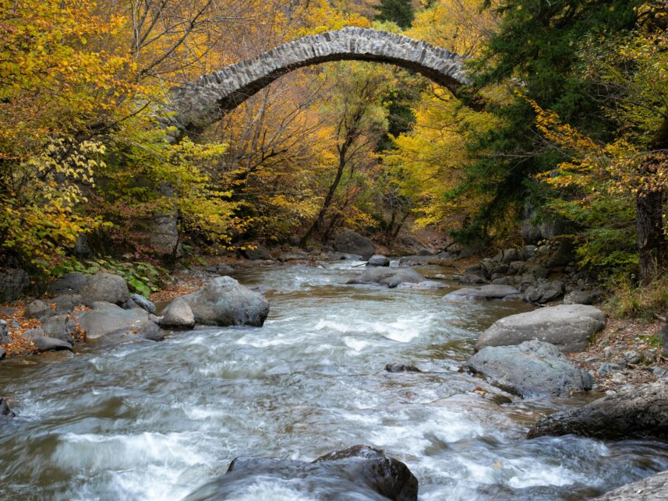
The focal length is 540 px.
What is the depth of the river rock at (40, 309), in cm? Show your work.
Edge pixels: (24, 311), (53, 311)
True size ≈ 38.7 cm
Size in pixels = 53 - 24 = 29 px
Distance = focal length × true size / size in pixels = 540 × 38.7 / 29 = 720.6 cm
